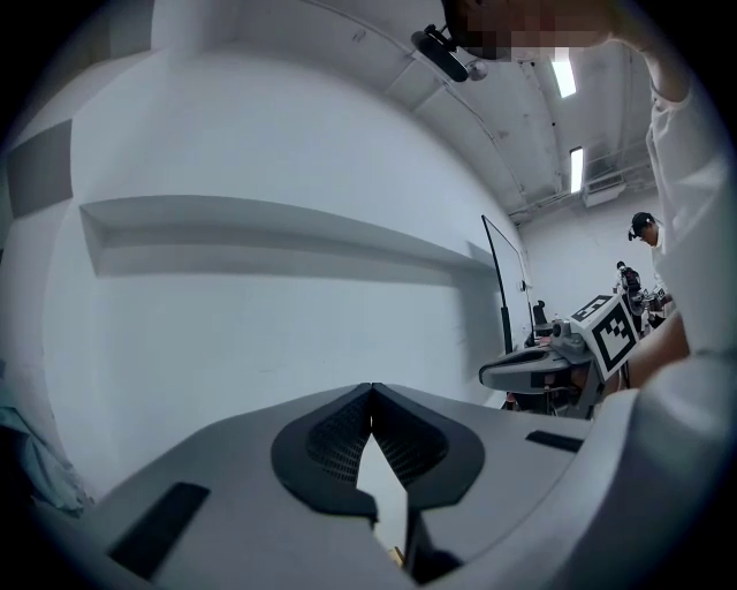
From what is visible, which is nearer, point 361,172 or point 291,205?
point 291,205

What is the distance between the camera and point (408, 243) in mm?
761

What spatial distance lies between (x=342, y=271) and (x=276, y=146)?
49.3 cm

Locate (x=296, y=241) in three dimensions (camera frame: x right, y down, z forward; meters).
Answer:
(-0.259, -0.187, 0.576)

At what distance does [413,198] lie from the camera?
0.779 m

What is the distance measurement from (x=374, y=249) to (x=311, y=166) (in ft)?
1.405

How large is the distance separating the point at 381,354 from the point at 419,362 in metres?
0.248

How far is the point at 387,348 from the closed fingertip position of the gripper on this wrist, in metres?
0.631

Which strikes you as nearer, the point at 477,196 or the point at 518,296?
the point at 518,296

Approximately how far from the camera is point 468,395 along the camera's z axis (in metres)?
1.037

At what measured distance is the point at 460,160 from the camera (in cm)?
173.9

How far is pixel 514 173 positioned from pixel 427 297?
3.193 metres

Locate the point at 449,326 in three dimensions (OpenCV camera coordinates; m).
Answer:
(0.502, 0.206, 1.022)

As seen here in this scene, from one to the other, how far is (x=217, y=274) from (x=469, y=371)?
4.845 ft

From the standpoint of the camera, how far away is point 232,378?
0.382m

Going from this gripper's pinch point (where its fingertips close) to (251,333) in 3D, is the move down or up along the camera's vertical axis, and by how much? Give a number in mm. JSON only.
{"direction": "down", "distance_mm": 62}

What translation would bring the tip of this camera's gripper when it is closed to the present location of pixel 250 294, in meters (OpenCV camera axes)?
(-0.365, -0.052, 0.351)

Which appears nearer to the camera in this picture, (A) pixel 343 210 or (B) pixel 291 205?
(B) pixel 291 205

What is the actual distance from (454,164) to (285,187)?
6.262ft

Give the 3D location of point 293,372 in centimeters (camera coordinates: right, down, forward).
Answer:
(-23.7, 24.5, 48.6)

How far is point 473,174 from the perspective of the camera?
2003mm

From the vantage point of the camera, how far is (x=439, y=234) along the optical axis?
2.766 ft

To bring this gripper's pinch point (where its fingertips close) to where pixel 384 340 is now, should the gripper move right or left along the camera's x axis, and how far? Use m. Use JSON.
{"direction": "right", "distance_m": 0.053}

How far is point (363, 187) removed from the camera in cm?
59.1

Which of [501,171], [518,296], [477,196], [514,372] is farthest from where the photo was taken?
[501,171]

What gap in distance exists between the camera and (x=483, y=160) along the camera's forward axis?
76.43 inches

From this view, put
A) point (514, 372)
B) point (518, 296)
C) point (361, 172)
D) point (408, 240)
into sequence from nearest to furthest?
point (514, 372), point (361, 172), point (408, 240), point (518, 296)
